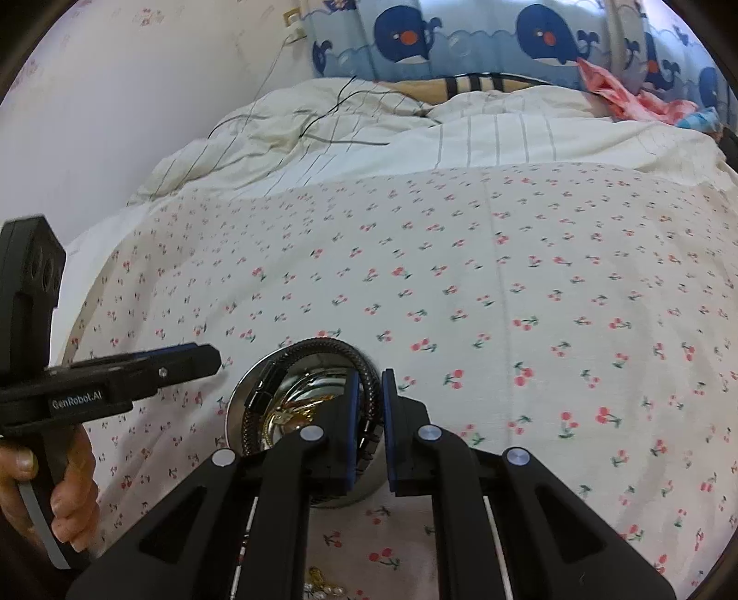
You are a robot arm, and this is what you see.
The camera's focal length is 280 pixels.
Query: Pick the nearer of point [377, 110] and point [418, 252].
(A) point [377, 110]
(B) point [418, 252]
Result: (B)
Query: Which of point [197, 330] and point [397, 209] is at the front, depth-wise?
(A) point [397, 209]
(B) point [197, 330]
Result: (B)
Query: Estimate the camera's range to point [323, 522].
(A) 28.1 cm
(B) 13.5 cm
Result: (B)
